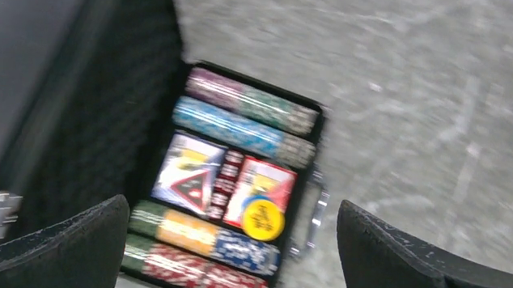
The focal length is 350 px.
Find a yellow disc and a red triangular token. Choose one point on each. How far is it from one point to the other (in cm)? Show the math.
Yellow disc: at (262, 221), depth ~ 43.5 cm
Red triangular token: at (189, 180), depth ~ 44.3 cm
Offset in the image plane ~ 10.5 cm
Depth offset = 44.3 - 43.5 = 0.8 cm
Straight-line distance = sqrt(offset in the image plane**2 + depth offset**2) = sqrt(10.5**2 + 0.8**2) = 10.5 cm
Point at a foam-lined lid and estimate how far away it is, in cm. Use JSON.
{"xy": [88, 112], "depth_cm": 27.6}
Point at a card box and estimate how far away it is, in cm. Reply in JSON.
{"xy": [265, 184], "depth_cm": 45.3}
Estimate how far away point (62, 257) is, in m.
0.094
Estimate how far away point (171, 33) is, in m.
0.402
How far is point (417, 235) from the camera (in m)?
0.494
